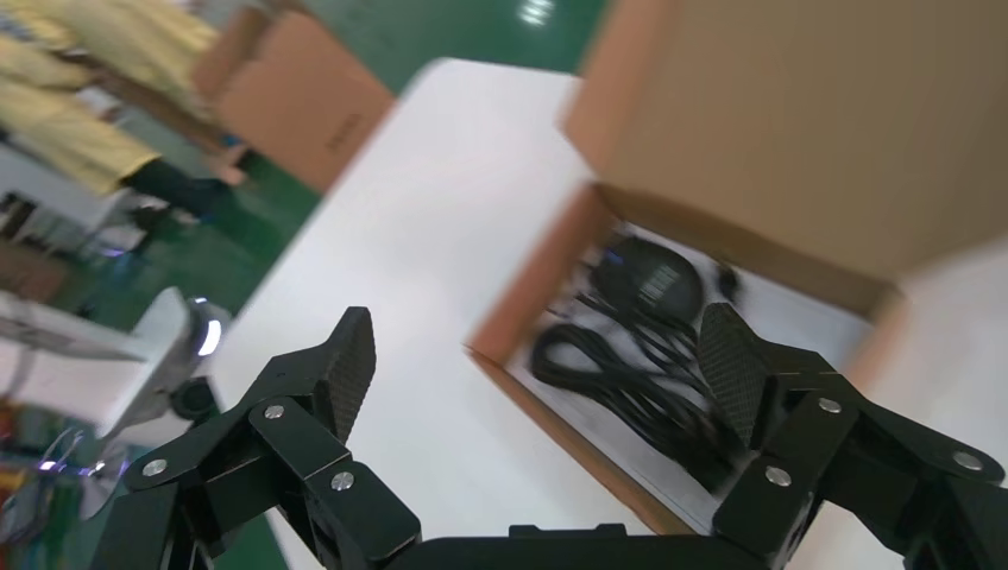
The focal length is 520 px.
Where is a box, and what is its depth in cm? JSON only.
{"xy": [295, 97], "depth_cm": 107.8}
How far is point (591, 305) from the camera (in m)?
0.42
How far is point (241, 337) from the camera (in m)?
0.76
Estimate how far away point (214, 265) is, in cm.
276.7
